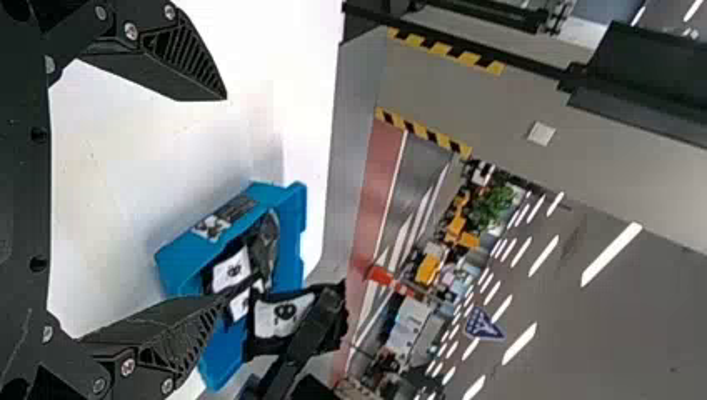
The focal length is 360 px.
(1) Give me the depth of the point at 442,367.
Solution: 8.83 m.
(2) Which has the larger depth value, the point at 417,324 or the point at 55,249?
Solution: The point at 417,324.
(3) Estimate the real-world distance between the point at 664,177 and the point at 372,15.
Solution: 1.86 m.
(4) please estimate depth for the point at 374,139
Solution: 3.27 m.
(5) Quick one: depth of the point at 664,177?
Solution: 2.03 m.
(6) camera to the point at 372,104 distance pls
Solution: 2.74 m.
(7) From the camera, how far is the point at 372,15?
Solution: 1.63 m.
